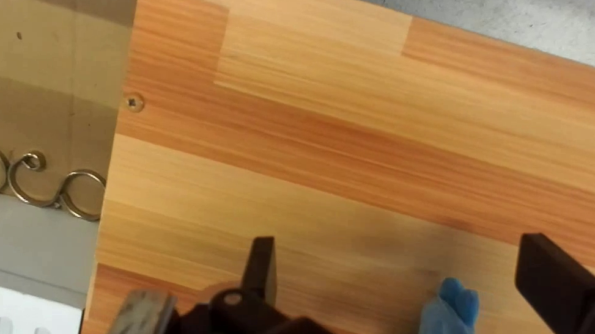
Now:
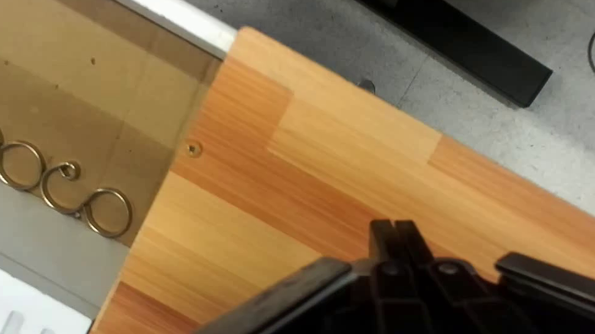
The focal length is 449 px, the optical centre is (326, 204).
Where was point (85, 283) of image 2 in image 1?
[74, 273]
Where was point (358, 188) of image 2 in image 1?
[328, 103]
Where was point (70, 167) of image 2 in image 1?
[33, 157]
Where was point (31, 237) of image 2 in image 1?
[8, 239]
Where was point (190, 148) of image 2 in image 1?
[130, 101]
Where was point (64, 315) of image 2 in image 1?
[53, 310]
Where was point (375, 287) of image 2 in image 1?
on the gripper
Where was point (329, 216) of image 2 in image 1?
[303, 143]
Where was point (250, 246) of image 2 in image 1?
[225, 196]
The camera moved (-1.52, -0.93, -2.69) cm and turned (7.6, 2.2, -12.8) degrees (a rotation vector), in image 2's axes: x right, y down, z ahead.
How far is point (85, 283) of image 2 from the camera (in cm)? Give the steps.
Match in image 1: (74, 273)
Lens distortion: small
Corrected for the turn = (74, 273) rotated by (-7.6, -2.2, 12.8) degrees = (29, 274)
Shift in x = 29 - 85 = -56 px
Pixels from centre = 29 - 326 = -297 px
Depth = (focal length * move right - pixels from centre * move ahead) / shift = (449 * (-1.52) - (-297) * (-2.69)) / (-56) = (-682.48 - 798.93) / (-56) = -1481.41 / (-56) = 26.5 cm
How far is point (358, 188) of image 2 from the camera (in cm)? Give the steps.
Match in image 1: (328, 103)
Lens distortion: small
Corrected for the turn = (328, 103) rotated by (-7.6, -2.2, 12.8) degrees = (326, 165)
Shift in x = 326 - 358 = -32 px
Pixels from centre = 326 - 326 = 0 px
Depth = (focal length * move right - pixels from centre * move ahead) / shift = (449 * (-1.52) - 0 * (-2.69)) / (-32) = (-682.48 - 0) / (-32) = -682.48 / (-32) = 21.3 cm
